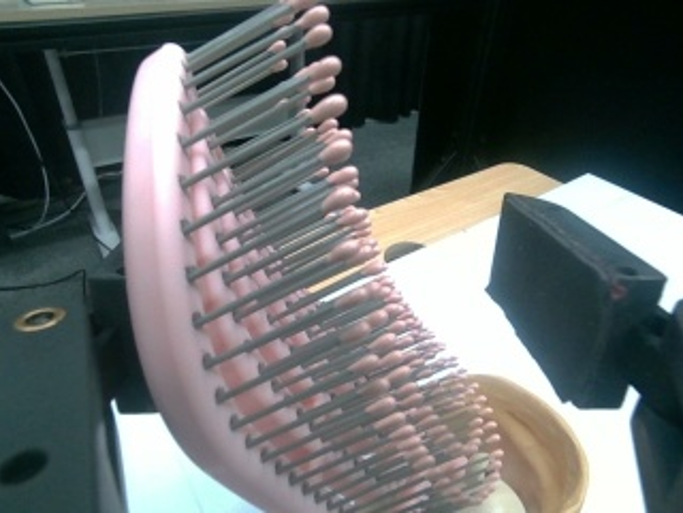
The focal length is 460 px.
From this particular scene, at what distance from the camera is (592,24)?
1161 millimetres

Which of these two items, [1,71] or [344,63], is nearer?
[1,71]

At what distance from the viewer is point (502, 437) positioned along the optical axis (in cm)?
20.1

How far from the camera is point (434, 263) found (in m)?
0.383

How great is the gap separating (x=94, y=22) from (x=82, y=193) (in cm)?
110.3

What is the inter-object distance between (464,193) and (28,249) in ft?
5.067

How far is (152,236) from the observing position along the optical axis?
7.3 cm

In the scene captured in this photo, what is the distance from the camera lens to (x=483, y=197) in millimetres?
508

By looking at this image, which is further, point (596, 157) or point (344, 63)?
point (344, 63)

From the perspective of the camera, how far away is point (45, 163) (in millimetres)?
1362

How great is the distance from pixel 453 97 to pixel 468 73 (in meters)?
0.076

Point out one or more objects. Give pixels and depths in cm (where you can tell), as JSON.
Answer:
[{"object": "pink hairbrush", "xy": [276, 289]}, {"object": "tan pouch", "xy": [536, 449], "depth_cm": 18.8}]

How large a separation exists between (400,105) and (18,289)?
6.440 feet

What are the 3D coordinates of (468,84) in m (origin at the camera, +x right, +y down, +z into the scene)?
(0.368, -0.498, 1.346)

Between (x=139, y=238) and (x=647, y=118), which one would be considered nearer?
(x=139, y=238)

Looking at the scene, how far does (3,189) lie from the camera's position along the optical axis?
1.345m

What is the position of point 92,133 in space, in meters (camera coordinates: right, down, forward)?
(-0.757, -0.374, 1.390)

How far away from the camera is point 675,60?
1.023 m
